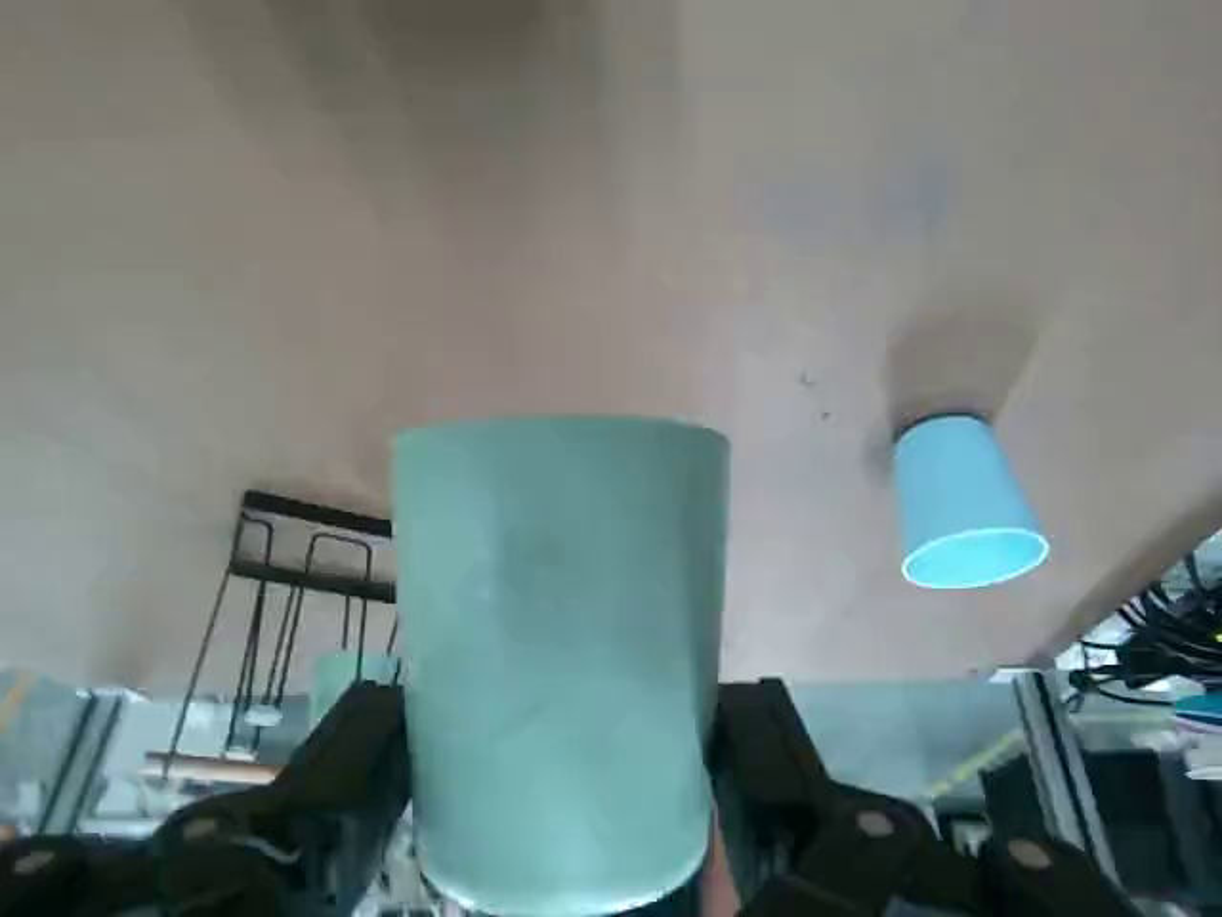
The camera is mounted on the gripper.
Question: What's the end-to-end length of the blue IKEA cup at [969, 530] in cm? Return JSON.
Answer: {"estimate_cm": 10.3}

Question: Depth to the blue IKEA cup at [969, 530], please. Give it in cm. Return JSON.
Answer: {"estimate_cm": 38.7}

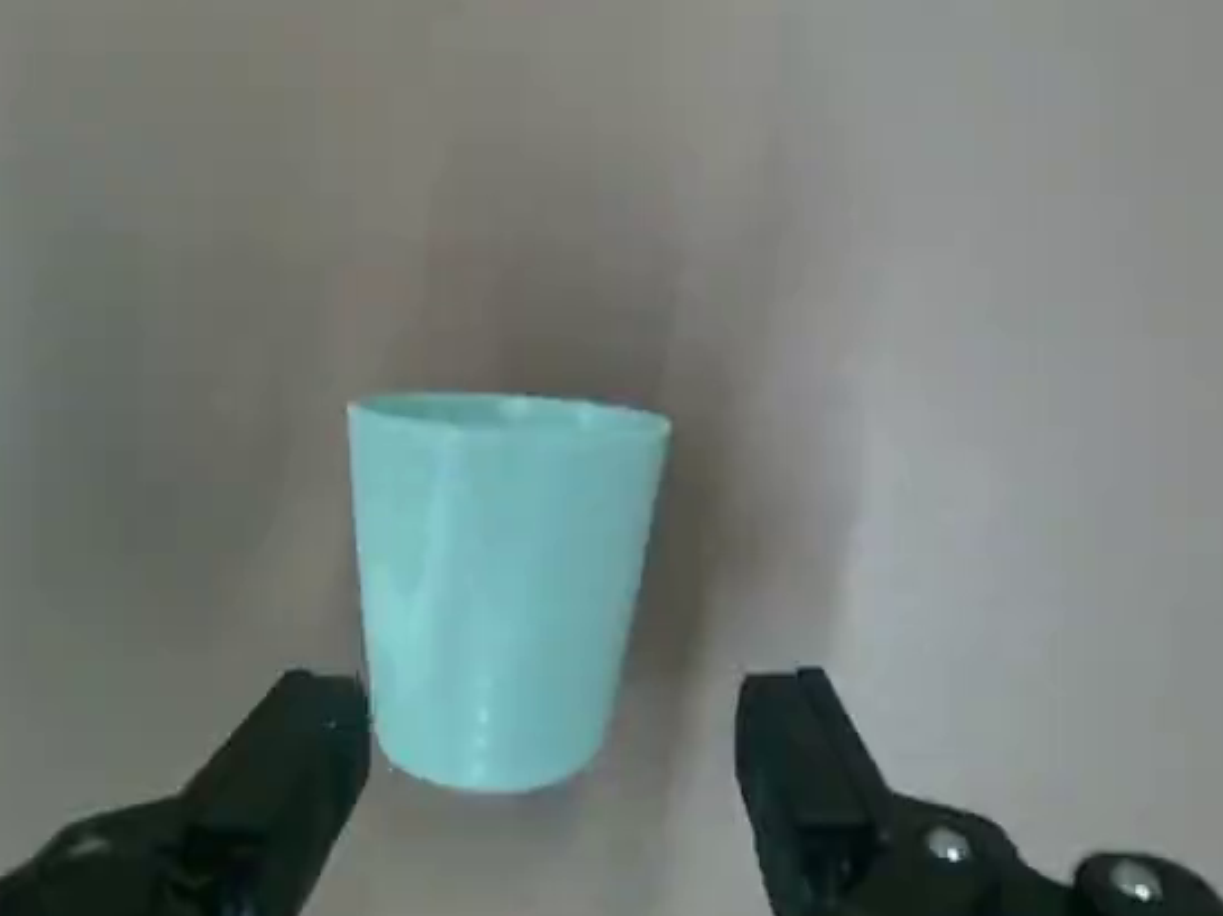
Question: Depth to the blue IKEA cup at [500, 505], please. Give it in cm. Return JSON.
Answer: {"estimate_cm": 17.5}

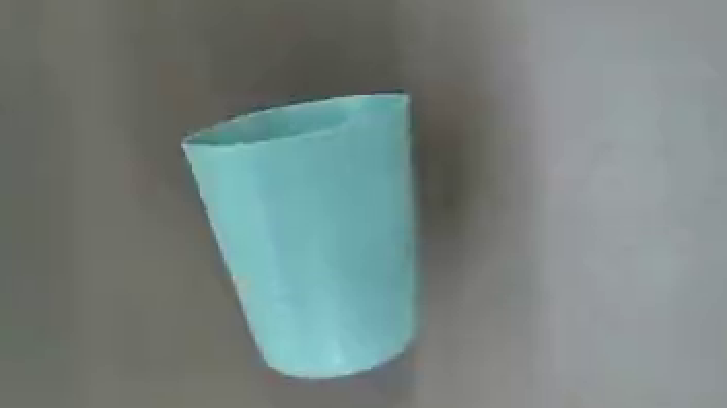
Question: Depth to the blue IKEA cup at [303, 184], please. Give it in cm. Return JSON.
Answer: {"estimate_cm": 23.4}

